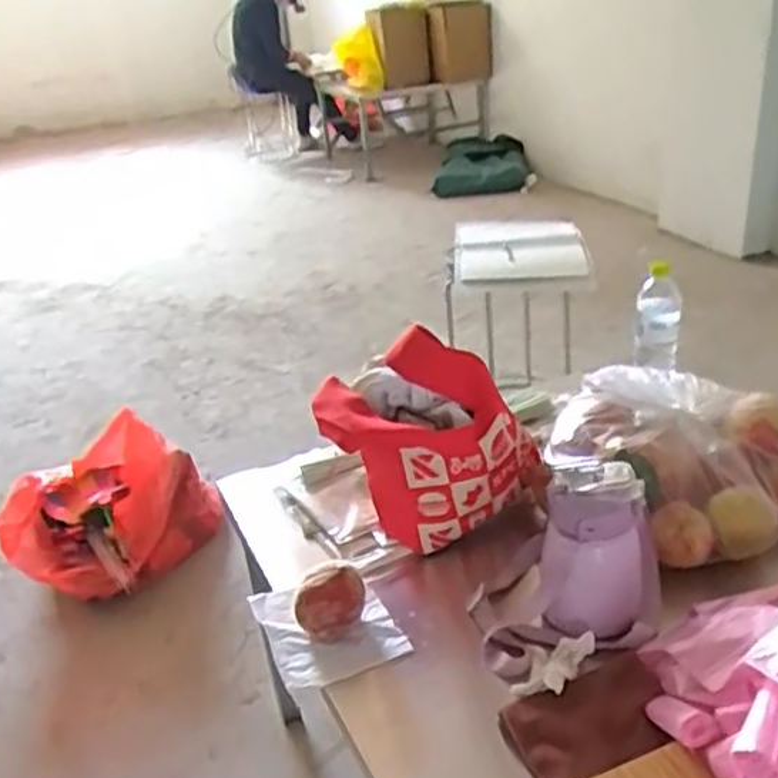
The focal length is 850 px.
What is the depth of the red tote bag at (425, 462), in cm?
104.1
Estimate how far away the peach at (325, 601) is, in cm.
92.5
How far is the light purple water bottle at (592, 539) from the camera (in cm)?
87.3
